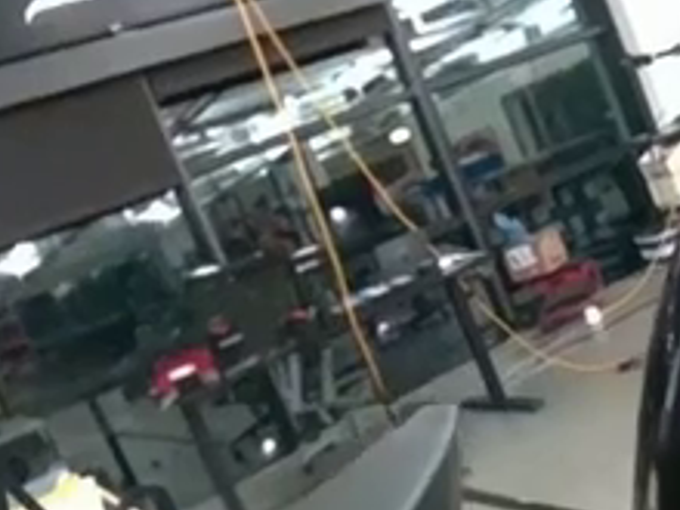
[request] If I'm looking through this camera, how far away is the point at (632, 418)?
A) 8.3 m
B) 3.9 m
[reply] B
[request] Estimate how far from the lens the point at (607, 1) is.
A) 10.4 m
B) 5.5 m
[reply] B
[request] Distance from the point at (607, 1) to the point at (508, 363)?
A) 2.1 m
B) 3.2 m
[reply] A
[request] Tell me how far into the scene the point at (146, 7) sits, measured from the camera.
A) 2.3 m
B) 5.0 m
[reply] B
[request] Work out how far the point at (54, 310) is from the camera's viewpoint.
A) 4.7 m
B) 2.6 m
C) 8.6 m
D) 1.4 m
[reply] A
